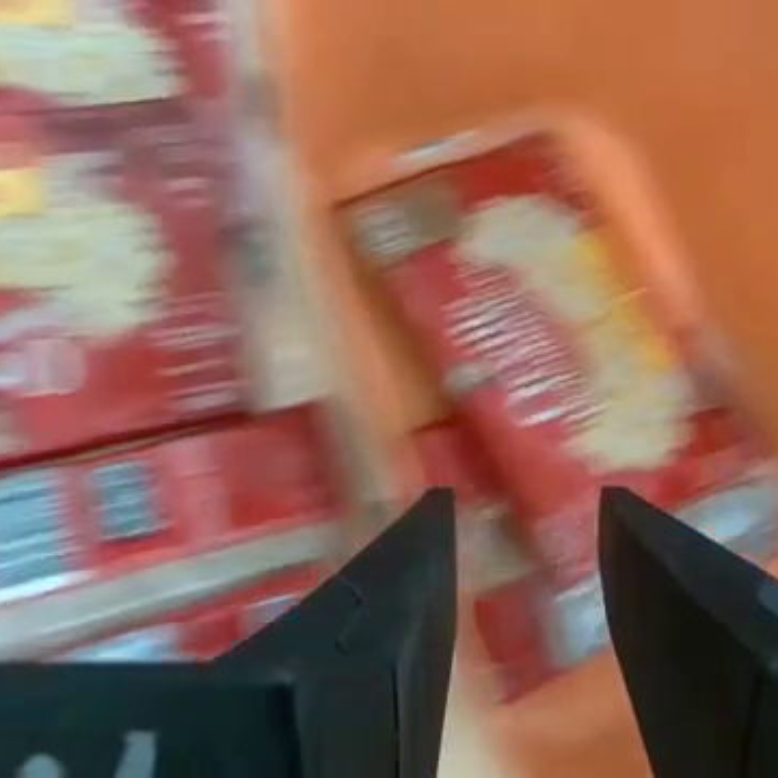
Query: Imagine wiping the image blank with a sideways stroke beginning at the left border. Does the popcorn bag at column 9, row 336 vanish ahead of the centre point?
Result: yes
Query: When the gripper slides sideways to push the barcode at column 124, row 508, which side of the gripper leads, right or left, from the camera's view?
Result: left
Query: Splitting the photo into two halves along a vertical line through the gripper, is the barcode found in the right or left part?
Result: left
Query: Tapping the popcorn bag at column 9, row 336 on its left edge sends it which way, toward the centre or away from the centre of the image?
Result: toward the centre
